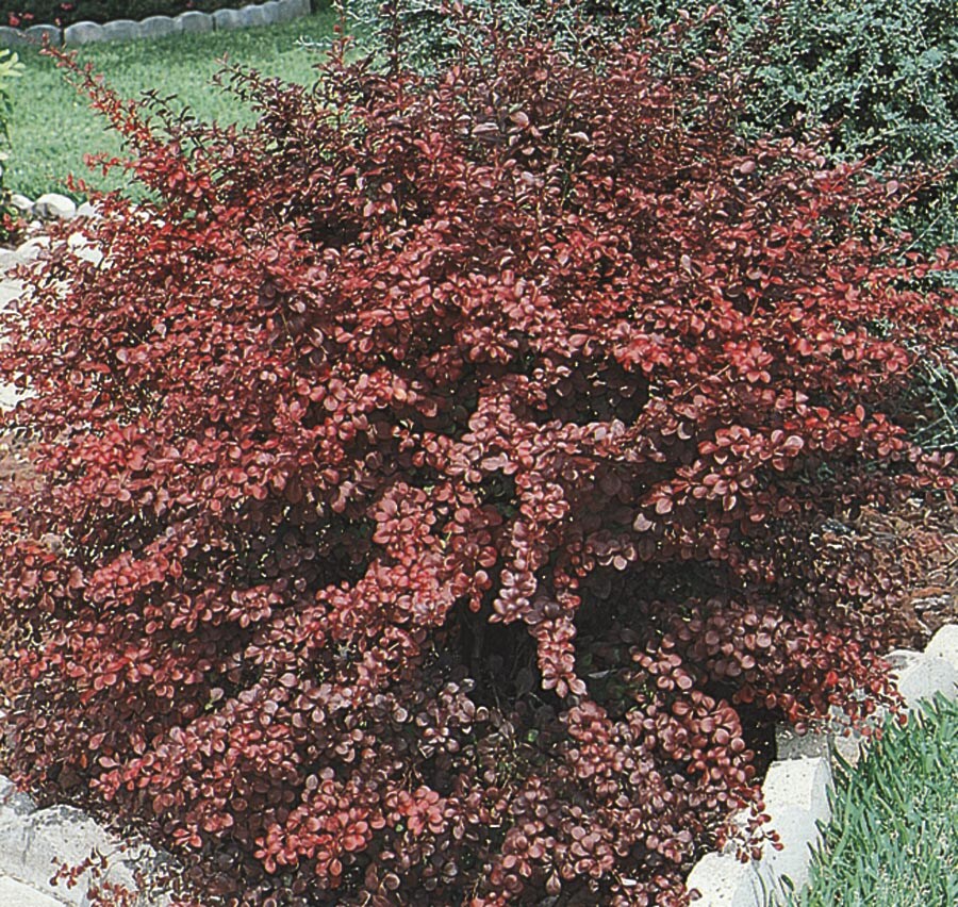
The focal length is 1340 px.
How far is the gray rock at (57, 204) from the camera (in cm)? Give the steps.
Edges: (34, 202), (76, 210)
Real size ≈ 23.6 cm
Size in pixels = √((76 - 34)² + (210 - 202)²) = 43 px
Depth = focal length × real size / size in pixels = 1340 × 23.6 / 43 = 735.4 cm
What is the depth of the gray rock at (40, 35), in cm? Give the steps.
Edges: (23, 33), (62, 35)
Real size ≈ 38.1 cm
Size in pixels = √((62 - 23)² + (35 - 33)²) = 39 px
Depth = focal length × real size / size in pixels = 1340 × 38.1 / 39 = 1309.1 cm
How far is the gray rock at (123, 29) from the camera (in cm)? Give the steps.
Edges: (102, 31), (140, 29)
Real size ≈ 37.0 cm
Size in pixels = √((140 - 102)² + (31 - 29)²) = 38 px
Depth = focal length × real size / size in pixels = 1340 × 37.0 / 38 = 1304.7 cm
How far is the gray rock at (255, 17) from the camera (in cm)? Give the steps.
Edges: (239, 13), (265, 13)
Real size ≈ 27.6 cm
Size in pixels = 265 - 239 = 26 px
Depth = focal length × real size / size in pixels = 1340 × 27.6 / 26 = 1422.5 cm
